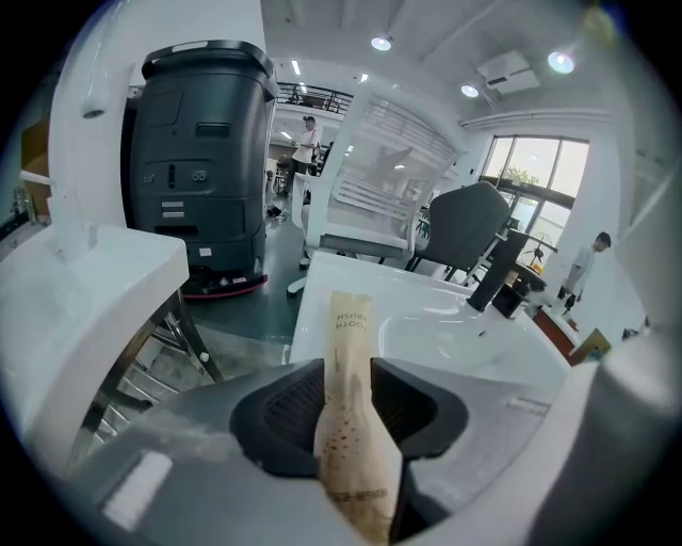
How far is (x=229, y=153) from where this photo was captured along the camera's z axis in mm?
389

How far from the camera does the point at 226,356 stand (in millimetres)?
466

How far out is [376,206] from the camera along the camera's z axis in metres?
0.553

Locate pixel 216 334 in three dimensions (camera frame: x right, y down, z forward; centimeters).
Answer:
(-49.7, 22.7, 51.1)

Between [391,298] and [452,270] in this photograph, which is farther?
[452,270]

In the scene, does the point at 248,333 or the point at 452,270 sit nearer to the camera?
the point at 248,333

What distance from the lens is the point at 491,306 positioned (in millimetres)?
316

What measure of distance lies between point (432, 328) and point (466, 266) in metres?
0.763

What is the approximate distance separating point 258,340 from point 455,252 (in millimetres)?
940

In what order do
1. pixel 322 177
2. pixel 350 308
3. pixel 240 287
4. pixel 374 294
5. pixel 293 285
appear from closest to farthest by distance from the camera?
pixel 350 308, pixel 374 294, pixel 322 177, pixel 240 287, pixel 293 285

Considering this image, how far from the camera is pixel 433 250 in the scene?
2.181ft

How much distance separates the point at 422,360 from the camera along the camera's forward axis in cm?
16.0

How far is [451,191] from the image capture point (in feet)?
1.708

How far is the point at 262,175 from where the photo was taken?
0.655m

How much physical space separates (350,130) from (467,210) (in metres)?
0.533

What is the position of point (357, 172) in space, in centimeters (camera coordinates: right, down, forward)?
(4.2, -33.5, 46.3)

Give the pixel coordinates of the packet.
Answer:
(350,331)

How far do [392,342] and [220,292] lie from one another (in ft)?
2.410
